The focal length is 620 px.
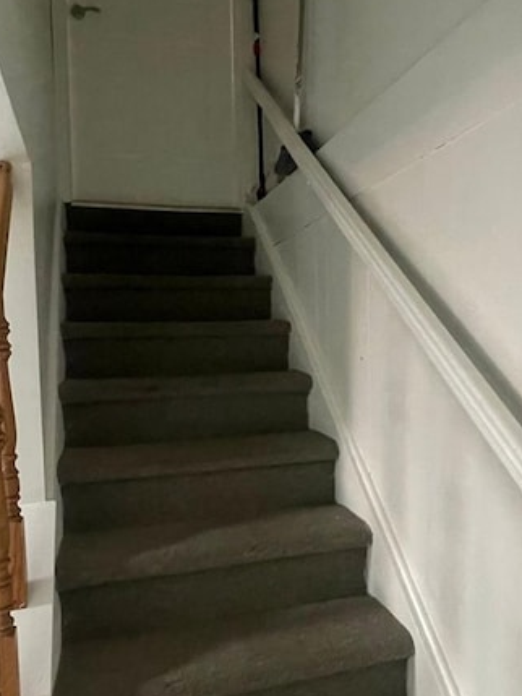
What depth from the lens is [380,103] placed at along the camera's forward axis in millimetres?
1731

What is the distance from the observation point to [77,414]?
6.28 ft

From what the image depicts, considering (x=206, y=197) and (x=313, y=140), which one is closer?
(x=313, y=140)

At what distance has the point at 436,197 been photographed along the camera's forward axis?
4.78 feet

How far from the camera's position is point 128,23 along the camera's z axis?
3.29 metres

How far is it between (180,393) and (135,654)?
0.81m

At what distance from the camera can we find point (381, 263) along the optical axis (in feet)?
4.88

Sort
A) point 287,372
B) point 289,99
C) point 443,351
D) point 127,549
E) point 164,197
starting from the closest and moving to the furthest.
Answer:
point 443,351 → point 127,549 → point 287,372 → point 289,99 → point 164,197

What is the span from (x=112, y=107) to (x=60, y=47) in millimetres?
353

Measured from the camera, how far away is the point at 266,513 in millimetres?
1803

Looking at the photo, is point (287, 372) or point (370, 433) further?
point (287, 372)

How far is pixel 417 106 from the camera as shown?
60.8 inches

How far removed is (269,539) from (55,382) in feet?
2.87

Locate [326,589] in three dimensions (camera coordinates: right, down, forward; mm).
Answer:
(182, 674, 1667)

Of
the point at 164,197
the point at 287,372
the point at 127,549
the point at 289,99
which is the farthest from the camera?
the point at 164,197

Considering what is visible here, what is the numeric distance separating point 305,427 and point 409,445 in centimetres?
64

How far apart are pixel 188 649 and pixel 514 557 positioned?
2.55 feet

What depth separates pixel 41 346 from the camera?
190cm

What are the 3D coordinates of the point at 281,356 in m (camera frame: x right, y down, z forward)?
(0.08, 0.04, 2.34)

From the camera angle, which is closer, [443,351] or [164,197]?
[443,351]

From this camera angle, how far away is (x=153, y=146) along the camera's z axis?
10.8 feet

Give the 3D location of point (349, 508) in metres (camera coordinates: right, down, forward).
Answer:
(0.27, 0.49, 1.83)

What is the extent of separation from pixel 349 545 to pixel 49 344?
115 cm
